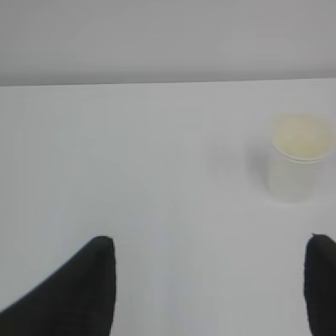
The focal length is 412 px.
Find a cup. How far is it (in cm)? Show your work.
Pixel: (300, 156)
Edge pixels: (293, 202), (305, 114)
Apparent span = √((305 − 293)² + (202 − 114)²) = 89 px
Real span ≈ 10.0 cm
Distance from the camera = focal length × real span / apparent span = 412 × 10.0 / 89 = 46.3 cm
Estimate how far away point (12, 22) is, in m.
0.569
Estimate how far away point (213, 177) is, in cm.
50.1
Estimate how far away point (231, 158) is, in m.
0.524
